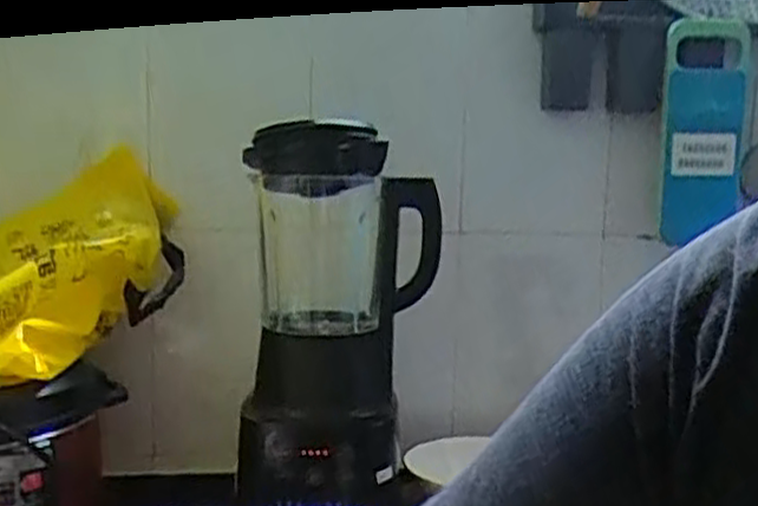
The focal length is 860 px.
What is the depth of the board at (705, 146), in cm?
107.6
